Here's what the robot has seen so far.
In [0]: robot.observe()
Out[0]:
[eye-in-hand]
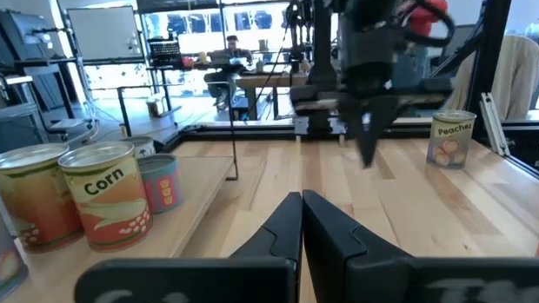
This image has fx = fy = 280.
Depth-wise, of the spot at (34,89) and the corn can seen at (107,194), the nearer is the corn can seen at (107,194).
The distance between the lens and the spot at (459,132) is 0.489 metres.
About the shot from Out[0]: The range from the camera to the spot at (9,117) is 2.595 metres.
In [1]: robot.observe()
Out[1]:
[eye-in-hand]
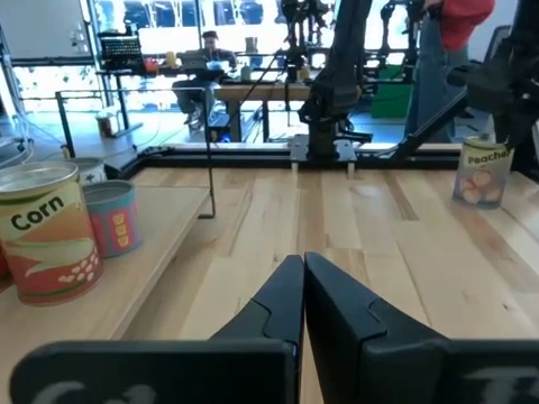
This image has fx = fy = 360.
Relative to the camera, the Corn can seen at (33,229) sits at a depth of 0.262 metres.
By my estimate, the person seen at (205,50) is 3.364 metres from the camera.
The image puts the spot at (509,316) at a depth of 0.327 metres.
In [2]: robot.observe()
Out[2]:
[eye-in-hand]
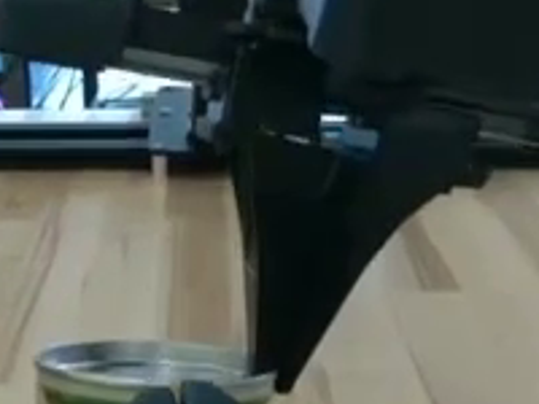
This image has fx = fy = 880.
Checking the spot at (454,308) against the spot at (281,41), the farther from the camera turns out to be the spot at (454,308).
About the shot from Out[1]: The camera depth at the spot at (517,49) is 0.408 metres.
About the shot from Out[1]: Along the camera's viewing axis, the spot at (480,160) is 0.508 metres out.
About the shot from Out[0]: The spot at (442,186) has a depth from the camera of 0.461 metres.
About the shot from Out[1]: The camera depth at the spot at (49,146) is 3.444 metres.
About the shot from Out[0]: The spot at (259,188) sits 0.495 metres from the camera.
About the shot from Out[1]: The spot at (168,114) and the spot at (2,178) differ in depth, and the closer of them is the spot at (2,178).
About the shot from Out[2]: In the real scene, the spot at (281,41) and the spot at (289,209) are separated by 0.042 metres, point to point.
